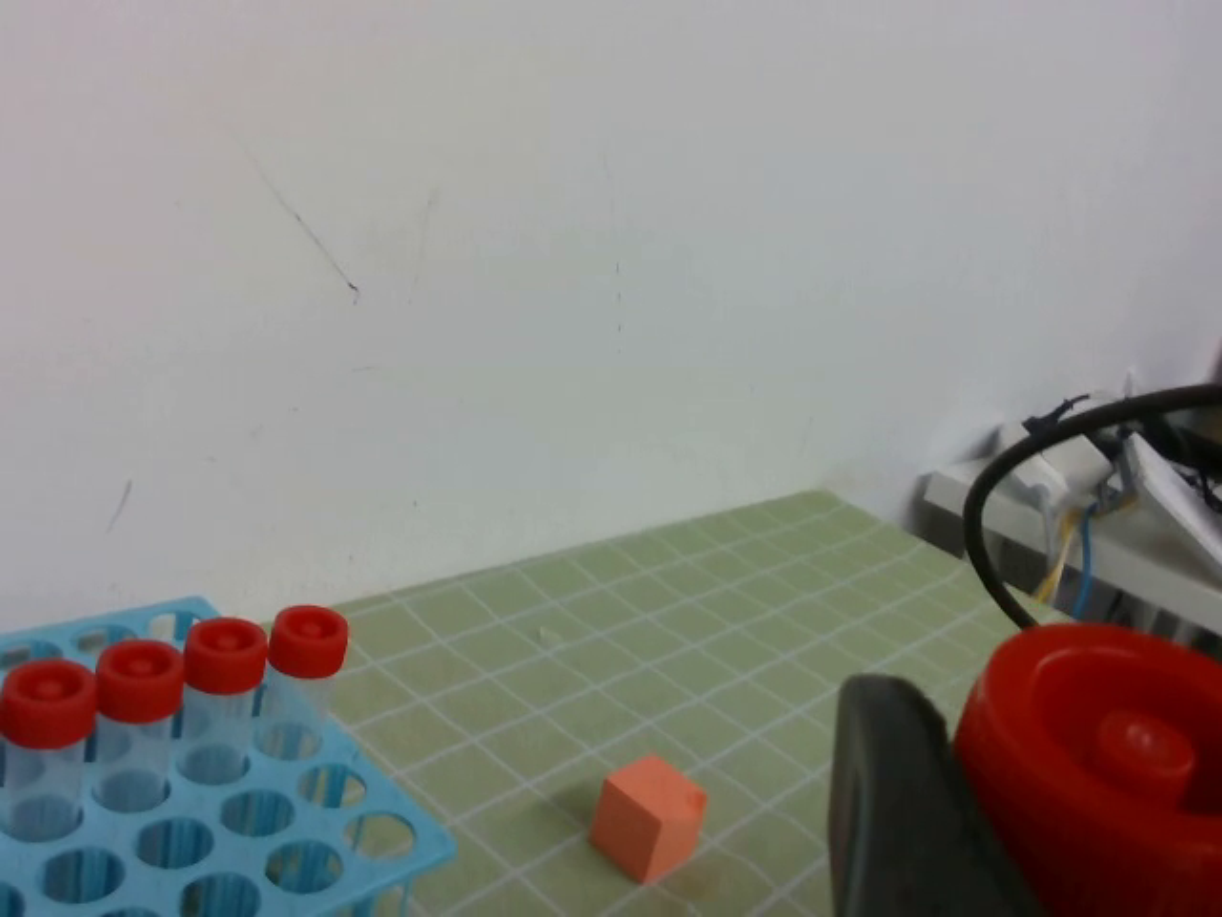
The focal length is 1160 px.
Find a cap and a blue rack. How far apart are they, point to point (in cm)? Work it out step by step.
Cap: at (142, 673), depth ≈ 41.2 cm
Blue rack: at (302, 839), depth ≈ 42.7 cm
Difference in the image plane ≈ 8.2 cm
Depth difference = 42.7 - 41.2 = 1.5 cm
Total distance = sqrt(difference in the image plane^2 + depth difference^2) = sqrt(8.2^2 + 1.5^2) = 8.3 cm
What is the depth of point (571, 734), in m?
0.604
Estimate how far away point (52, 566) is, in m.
0.536
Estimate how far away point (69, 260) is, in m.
0.486
